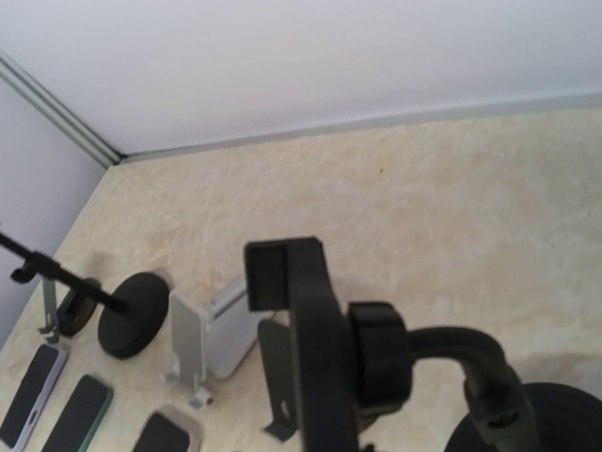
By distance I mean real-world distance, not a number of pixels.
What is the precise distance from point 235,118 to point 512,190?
41.4cm

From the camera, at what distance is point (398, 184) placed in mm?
458

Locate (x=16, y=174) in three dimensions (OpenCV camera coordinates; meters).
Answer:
(-0.509, -0.094, 0.796)

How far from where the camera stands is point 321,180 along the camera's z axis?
52.4 cm

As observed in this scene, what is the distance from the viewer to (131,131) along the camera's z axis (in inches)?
32.44

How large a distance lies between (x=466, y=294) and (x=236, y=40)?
38.2 cm

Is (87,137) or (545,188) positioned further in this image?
(87,137)

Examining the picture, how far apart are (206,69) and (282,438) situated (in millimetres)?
456

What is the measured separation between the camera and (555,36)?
1.230 ft

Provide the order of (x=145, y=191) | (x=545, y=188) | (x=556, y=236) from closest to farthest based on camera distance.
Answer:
(x=556, y=236) → (x=545, y=188) → (x=145, y=191)

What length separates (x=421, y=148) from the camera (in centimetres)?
46.7

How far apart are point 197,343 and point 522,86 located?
391mm

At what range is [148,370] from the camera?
49.9cm

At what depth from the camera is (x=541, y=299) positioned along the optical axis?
31.8 centimetres

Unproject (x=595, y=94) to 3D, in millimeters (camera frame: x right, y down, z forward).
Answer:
(278, -122, 394)

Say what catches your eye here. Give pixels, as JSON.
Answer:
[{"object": "cradle", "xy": [293, 321]}]

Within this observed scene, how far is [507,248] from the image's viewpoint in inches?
14.03

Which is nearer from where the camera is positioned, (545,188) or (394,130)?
(545,188)
